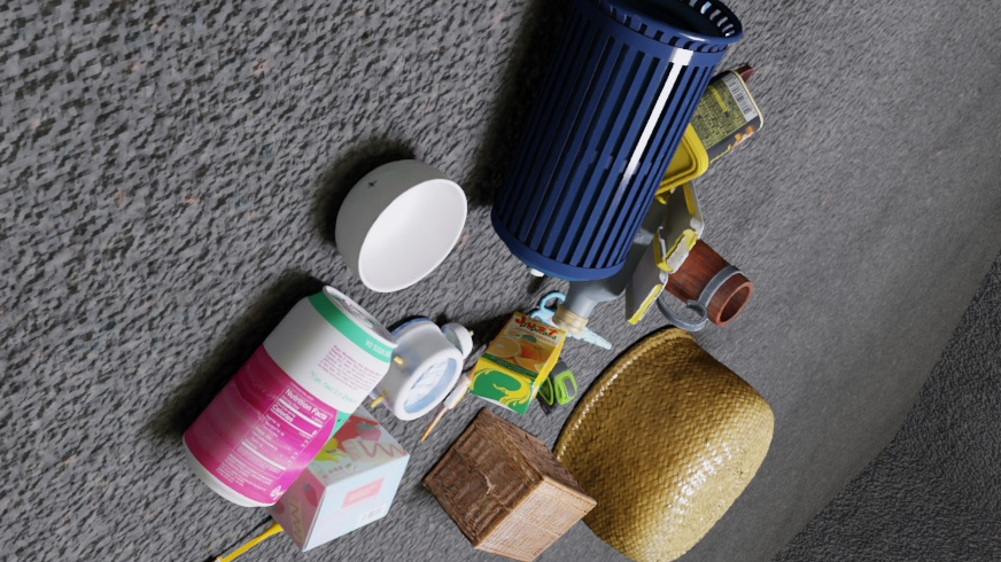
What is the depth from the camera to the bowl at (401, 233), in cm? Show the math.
Opposite edges: (446, 176), (351, 272)
True size across the view ~ 10.4 cm
Apparent size = sqrt((446 - 351)**2 + (272 - 176)**2) = 135 px
Focal length ~ 1050 px
Distance = focal length * true size / apparent size = 1050 * 10.4 / 135 = 80.9 cm
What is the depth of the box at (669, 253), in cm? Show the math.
Opposite edges: (690, 183), (633, 324)
True size across the view ~ 15.7 cm
Apparent size = sqrt((690 - 633)**2 + (324 - 183)**2) = 152 px
Distance = focal length * true size / apparent size = 1050 * 15.7 / 152 = 108.5 cm
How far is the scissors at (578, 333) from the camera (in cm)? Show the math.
Opposite edges: (533, 306), (612, 348)
True size across the view ~ 10.0 cm
Apparent size = sqrt((612 - 533)**2 + (348 - 306)**2) = 89 px
Distance = focal length * true size / apparent size = 1050 * 10.0 / 89 = 118.0 cm
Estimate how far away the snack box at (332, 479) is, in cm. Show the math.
Opposite edges: (393, 437), (298, 547)
True size across the view ~ 12.7 cm
Apparent size = sqrt((393 - 298)**2 + (547 - 437)**2) = 145 px
Distance = focal length * true size / apparent size = 1050 * 12.7 / 145 = 92.0 cm
